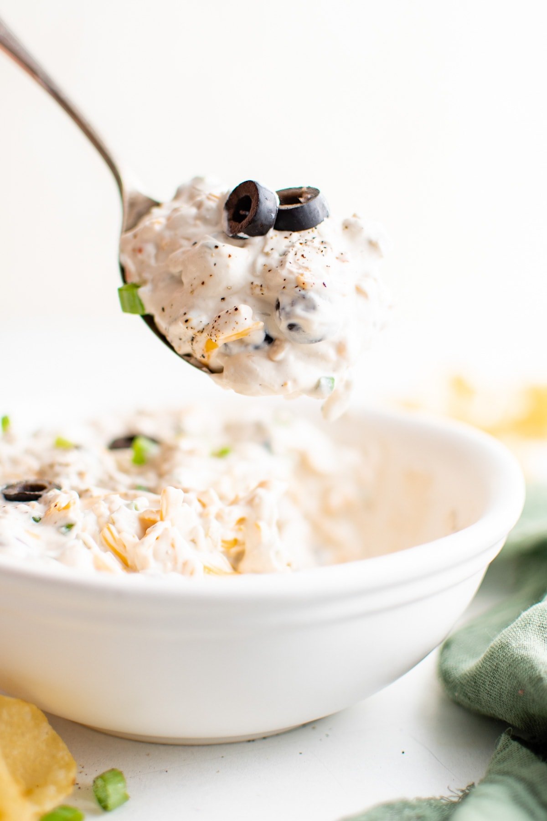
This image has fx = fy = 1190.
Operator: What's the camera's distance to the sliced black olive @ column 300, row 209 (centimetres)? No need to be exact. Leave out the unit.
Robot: 31
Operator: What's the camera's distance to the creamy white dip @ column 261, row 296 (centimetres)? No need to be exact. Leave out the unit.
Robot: 30
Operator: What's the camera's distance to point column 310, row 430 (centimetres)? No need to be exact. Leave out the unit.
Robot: 41
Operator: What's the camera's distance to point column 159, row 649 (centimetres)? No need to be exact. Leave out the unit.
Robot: 26
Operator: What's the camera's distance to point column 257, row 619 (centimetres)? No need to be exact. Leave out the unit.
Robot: 25
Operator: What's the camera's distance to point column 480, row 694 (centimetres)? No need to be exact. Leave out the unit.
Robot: 29
